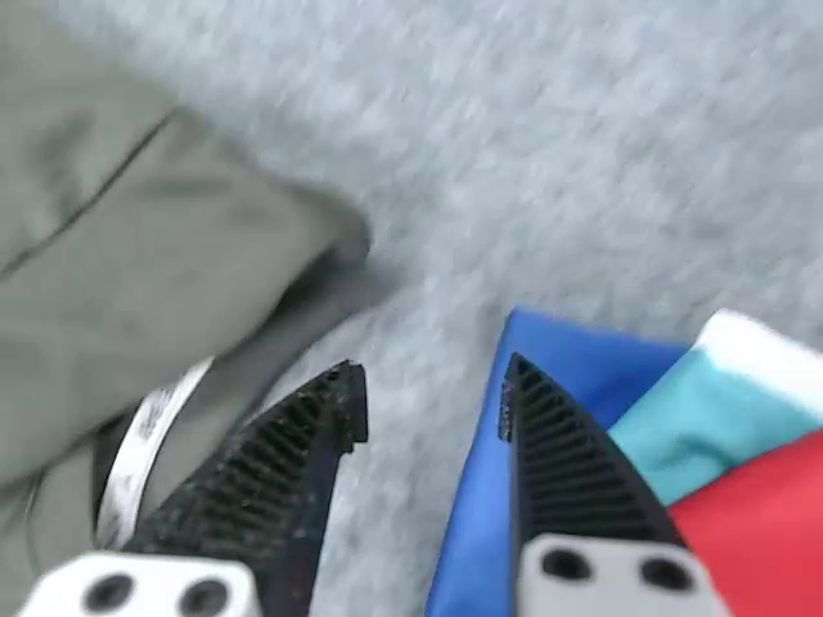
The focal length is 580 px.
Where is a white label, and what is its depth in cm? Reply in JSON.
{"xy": [148, 444], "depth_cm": 17.1}
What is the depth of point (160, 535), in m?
0.084
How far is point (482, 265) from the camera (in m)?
0.175
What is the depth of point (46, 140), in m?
0.163
